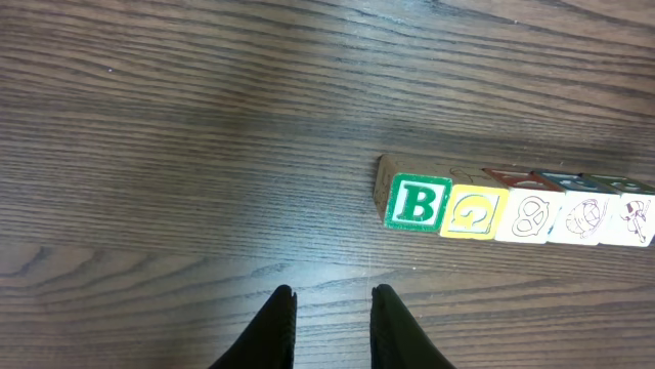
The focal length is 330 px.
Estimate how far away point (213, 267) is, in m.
0.207
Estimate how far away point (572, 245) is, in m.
0.215
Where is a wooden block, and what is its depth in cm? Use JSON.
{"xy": [535, 199], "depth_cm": 16.5}
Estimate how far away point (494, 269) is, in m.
0.218
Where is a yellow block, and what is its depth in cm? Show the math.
Pixel: (476, 204)
Edges: (446, 209), (501, 215)
Size in the image = sqrt((501 - 446)^2 + (215 - 209)^2) = 55 px
Real size: about 2.9 cm
Depth = focal length * real size / size in the image = 330 * 2.9 / 55 = 17.4 cm
